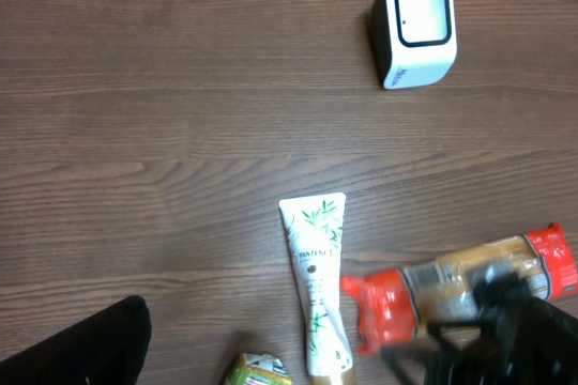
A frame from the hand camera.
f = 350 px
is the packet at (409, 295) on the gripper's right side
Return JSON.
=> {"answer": true}
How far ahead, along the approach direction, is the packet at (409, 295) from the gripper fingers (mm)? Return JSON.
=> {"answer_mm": 239}
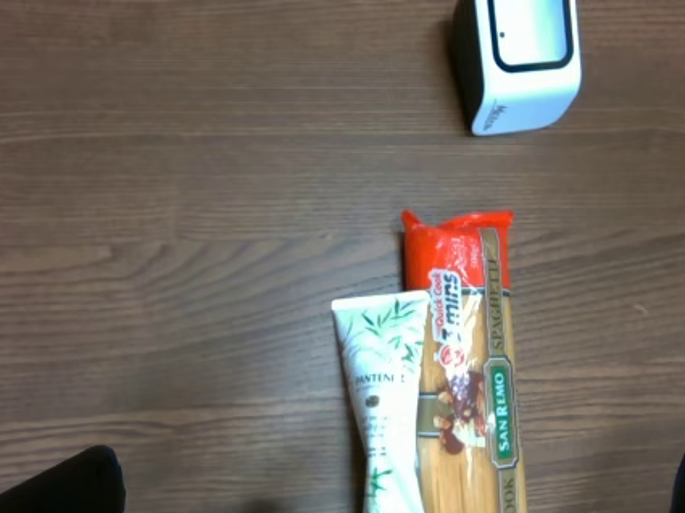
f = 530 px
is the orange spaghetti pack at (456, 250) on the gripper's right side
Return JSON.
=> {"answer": true}
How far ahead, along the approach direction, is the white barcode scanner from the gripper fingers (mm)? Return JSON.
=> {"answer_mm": 390}
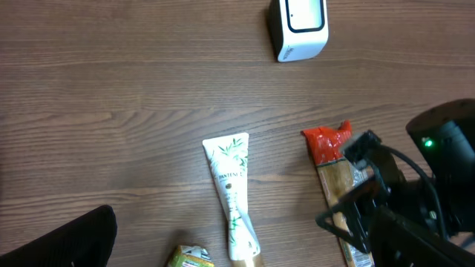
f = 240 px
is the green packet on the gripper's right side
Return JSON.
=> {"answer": false}
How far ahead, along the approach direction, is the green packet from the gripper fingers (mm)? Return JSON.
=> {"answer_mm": 154}
